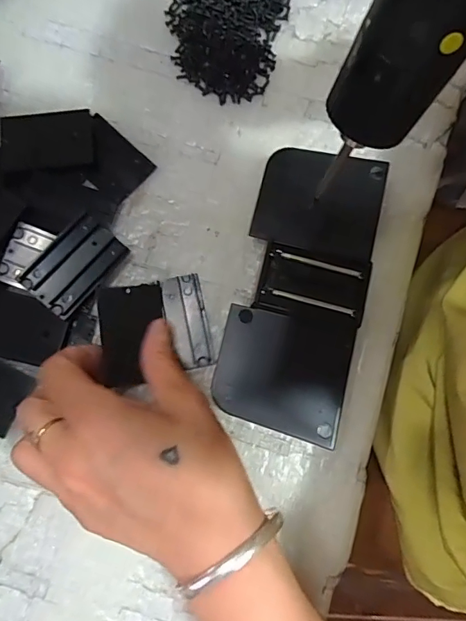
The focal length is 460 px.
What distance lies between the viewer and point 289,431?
0.814 ft

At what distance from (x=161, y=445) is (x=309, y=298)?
11.0 cm

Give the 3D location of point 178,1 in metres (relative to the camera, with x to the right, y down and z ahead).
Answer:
(-0.037, -0.208, 0.303)

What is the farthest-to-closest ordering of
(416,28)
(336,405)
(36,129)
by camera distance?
(36,129)
(336,405)
(416,28)

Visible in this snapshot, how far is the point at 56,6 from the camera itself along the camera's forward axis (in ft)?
0.99

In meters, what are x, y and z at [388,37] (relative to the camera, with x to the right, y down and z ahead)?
(0.047, -0.083, 0.138)

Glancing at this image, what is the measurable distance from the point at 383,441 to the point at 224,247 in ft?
0.61

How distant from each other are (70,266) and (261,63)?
0.592 feet

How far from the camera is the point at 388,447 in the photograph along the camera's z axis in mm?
335

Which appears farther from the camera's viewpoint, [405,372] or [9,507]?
[405,372]

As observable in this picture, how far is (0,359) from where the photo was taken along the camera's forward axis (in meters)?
0.27

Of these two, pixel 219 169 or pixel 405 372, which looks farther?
pixel 405 372

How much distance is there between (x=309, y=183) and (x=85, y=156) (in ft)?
0.45

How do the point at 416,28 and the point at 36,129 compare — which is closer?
the point at 416,28

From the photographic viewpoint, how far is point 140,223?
0.28m

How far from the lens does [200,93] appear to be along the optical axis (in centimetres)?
29.8

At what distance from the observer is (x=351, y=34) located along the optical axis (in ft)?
0.99

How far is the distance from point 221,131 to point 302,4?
108 millimetres

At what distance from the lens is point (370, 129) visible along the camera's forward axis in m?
0.16

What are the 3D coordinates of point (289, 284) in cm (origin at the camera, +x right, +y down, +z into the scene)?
(3.1, -1.4, 25.4)

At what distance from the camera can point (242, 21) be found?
301mm

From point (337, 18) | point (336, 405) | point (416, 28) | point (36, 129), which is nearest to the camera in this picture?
point (416, 28)

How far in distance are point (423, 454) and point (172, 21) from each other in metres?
0.33
